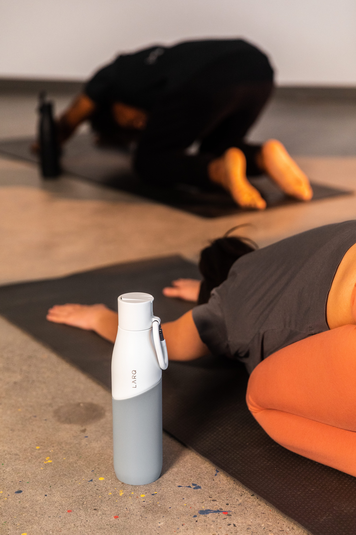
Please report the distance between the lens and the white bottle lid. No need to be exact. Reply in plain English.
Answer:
From the viewpoint of this photo, the white bottle lid is 4 ft away.
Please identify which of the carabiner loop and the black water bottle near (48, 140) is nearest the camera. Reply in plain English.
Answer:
Comparing the carabiner loop and the black water bottle near (48, 140), the smaller distance from the camera belongs to the carabiner loop.
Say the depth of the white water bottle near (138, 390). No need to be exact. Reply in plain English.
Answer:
The estimated depth of the white water bottle near (138, 390) from the camera is 4 ft.
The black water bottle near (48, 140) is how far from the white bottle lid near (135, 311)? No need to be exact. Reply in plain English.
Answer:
The white bottle lid near (135, 311) and the black water bottle near (48, 140) sit about 6 ft from each other.
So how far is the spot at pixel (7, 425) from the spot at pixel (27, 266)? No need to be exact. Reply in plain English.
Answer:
Straight-line distance, the spot at pixel (7, 425) to the spot at pixel (27, 266): 2 ft.
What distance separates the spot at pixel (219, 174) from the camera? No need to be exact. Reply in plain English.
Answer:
From where the picture was taken, the spot at pixel (219, 174) is about 8 ft away.
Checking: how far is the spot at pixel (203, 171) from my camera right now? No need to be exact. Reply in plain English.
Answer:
In this image, the depth of the spot at pixel (203, 171) is roughly 8 ft.
